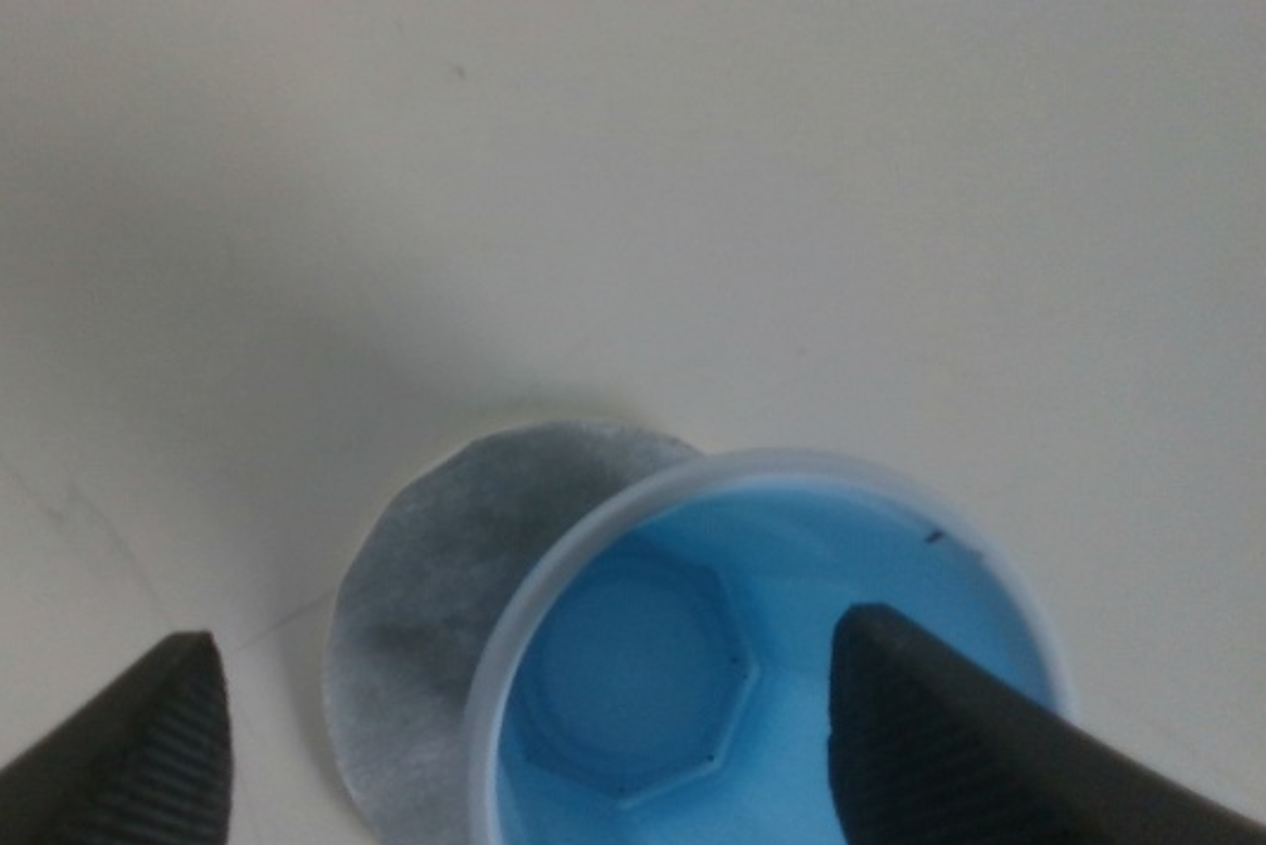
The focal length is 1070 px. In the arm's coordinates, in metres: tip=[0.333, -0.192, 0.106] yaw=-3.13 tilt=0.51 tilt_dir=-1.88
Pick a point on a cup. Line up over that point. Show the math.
Cup: pixel (698, 691)
Spot straight below the gripper: (469, 639)
Gap right in the picture ≈ 0.042 m
Gap up in the picture ≈ -0.011 m
Picture right, in the arm's axes = (cos(yaw), sin(yaw)) = (cos(-3.13), sin(-3.13)) = (-1.000, -0.012)
Picture up, in the arm's axes = (-sin(yaw), cos(yaw)) = (0.012, -1.000)
Move = gap right · picture right + gap up · picture up = 0.042 · (-1.000, -0.012) + (-0.011) · (0.012, -1.000) = (-0.042, 0.010) m
Goal = tip + move = (0.333, -0.192) + (-0.042, 0.010) = (0.291, -0.182) m
Distance to move = √((-0.042)² + 0.010²) = 0.043 m
Lined up already (within 0.02 m)? 0.043 ≥ 0.02, so no
